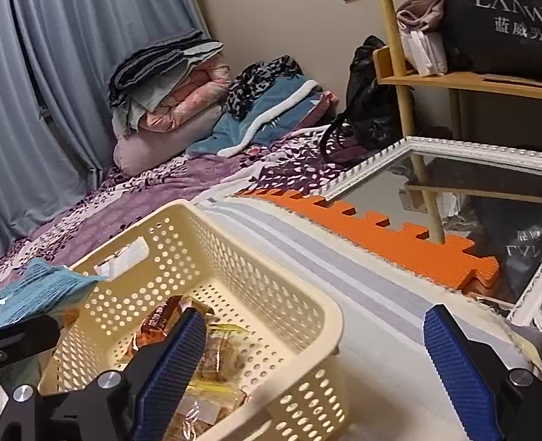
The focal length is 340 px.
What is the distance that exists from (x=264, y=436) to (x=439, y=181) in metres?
0.426

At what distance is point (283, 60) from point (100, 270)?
1218 mm

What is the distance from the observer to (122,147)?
1432 mm

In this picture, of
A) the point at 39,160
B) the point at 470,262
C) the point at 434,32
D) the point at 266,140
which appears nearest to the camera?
the point at 470,262

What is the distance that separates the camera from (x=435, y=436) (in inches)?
6.19

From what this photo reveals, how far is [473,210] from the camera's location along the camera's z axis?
35.5 cm

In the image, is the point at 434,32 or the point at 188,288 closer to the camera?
the point at 188,288

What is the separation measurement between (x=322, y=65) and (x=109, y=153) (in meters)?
1.157

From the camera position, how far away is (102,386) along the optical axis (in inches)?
2.91

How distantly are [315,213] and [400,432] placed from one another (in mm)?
320

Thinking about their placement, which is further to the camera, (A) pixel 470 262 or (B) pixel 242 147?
(B) pixel 242 147

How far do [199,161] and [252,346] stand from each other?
41.90 inches

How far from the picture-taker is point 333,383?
0.535 feet

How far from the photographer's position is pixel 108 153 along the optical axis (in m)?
1.602

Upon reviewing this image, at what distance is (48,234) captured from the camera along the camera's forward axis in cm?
122.4

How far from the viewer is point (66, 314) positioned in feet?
0.505

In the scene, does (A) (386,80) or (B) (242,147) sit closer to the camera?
(A) (386,80)

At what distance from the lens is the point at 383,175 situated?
527mm

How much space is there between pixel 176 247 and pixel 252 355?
16.4 centimetres

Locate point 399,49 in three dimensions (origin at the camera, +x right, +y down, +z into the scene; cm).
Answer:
(24.9, -34.6, 57.5)

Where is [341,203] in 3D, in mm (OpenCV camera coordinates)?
(97, -24, 456)

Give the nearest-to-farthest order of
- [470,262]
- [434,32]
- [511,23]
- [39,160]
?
[470,262] < [511,23] < [434,32] < [39,160]

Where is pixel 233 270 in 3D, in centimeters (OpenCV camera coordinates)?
(-3.3, 4.2, 28.3)
